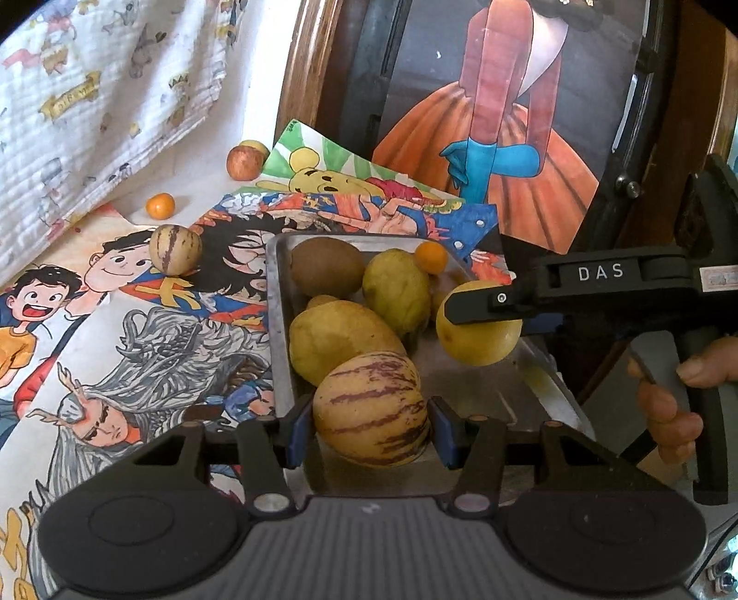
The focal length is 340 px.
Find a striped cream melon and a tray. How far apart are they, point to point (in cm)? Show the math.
Striped cream melon: at (370, 413), depth ≈ 11.9 cm
Tray: at (521, 390), depth ≈ 24.0 cm
Offset in the image plane ≈ 11.7 cm
Depth offset = 24.0 - 11.9 = 12.1 cm
Total distance = √(offset in the image plane² + depth offset²) = √(11.7² + 12.1²) = 16.8 cm
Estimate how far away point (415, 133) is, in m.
0.74
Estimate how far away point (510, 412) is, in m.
0.22
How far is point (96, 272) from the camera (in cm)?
24.3
